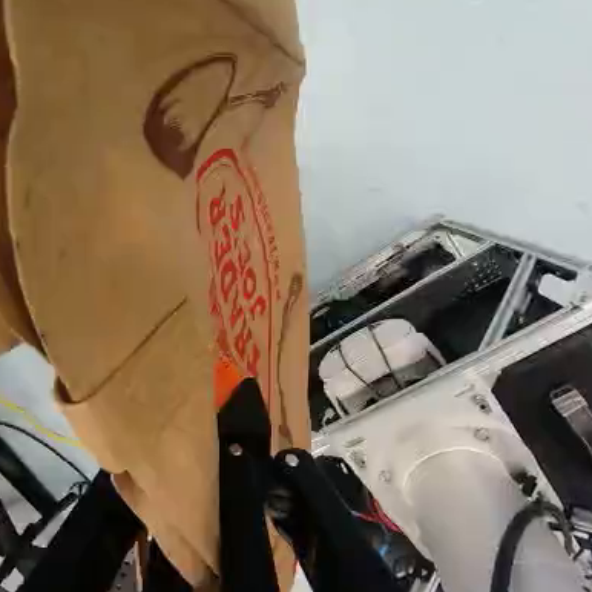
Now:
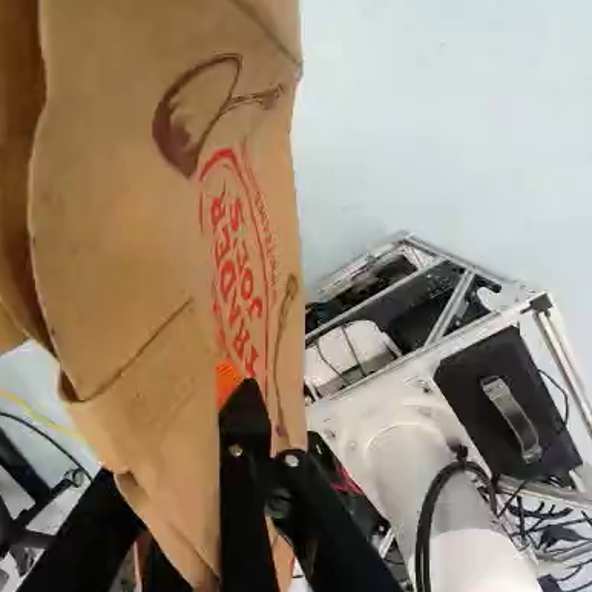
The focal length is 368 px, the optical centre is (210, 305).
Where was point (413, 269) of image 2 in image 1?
[451, 258]
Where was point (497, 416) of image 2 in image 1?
[571, 436]
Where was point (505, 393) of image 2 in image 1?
[581, 407]
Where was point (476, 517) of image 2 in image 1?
[564, 586]
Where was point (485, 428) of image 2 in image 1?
[554, 449]
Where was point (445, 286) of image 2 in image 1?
[495, 275]
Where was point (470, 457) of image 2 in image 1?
[538, 489]
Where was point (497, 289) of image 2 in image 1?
[570, 276]
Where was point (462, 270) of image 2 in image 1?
[518, 255]
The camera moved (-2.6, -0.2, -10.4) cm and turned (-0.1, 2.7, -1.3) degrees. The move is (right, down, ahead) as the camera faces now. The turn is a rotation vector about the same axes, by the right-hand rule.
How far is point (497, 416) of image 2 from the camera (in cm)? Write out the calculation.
Match in image 1: (571, 436)
Lens distortion: too large to triangulate
Estimated depth ~ 58.5 cm
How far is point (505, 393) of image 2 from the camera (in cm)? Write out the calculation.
Match in image 1: (581, 407)
Lens distortion: too large to triangulate
Estimated depth ~ 57.1 cm
